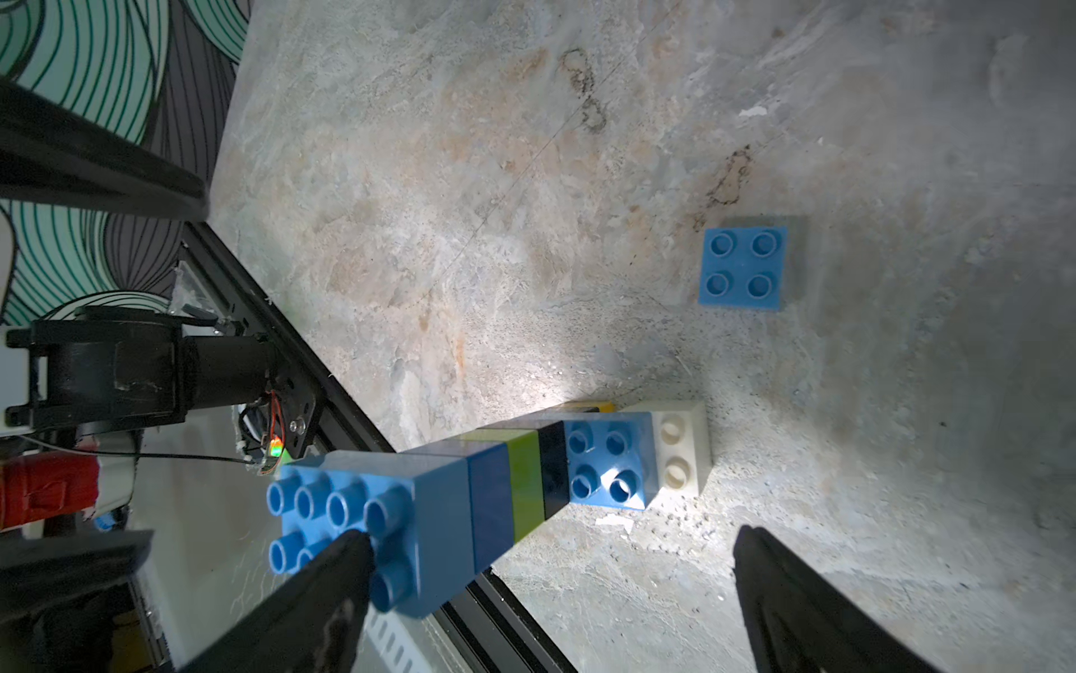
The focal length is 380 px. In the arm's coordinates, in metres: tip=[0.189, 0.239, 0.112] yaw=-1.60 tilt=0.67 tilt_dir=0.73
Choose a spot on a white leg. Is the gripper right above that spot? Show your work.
White leg: at (678, 451)
Going straight down, the gripper lands at: (620, 476)
Offset right in the picture ≈ 0.017 m
Offset up in the picture ≈ 0.005 m
Picture right, in the arm's axes = (cos(yaw), sin(yaw)) = (cos(-1.60), sin(-1.60)) = (-0.029, -1.000)
Picture up, in the arm's axes = (-sin(yaw), cos(yaw)) = (1.000, -0.029)
Move = offset right × picture right + offset up × picture up = 0.017 × (-0.029, -1.000) + 0.005 × (1.000, -0.029) = (0.005, -0.017) m
Target = tip + move = (0.189, 0.239) + (0.005, -0.017) = (0.194, 0.222) m
Length of the move = √(0.005² + (-0.017)²) = 0.018 m
Lined up (within 0.02 m)? 0.018 < 0.02, so yes
